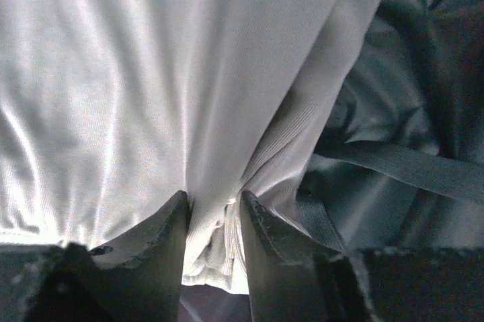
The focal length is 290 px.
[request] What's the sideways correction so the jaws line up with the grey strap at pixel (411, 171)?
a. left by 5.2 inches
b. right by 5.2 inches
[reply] b
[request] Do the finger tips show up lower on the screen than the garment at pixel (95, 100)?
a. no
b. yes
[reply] b
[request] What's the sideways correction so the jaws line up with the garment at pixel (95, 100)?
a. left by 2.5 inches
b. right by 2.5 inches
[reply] a
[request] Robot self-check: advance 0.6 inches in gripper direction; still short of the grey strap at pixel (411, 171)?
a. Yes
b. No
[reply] a
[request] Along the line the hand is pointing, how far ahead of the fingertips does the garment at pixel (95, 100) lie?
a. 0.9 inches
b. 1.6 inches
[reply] b
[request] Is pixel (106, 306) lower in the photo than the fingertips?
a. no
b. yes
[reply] b
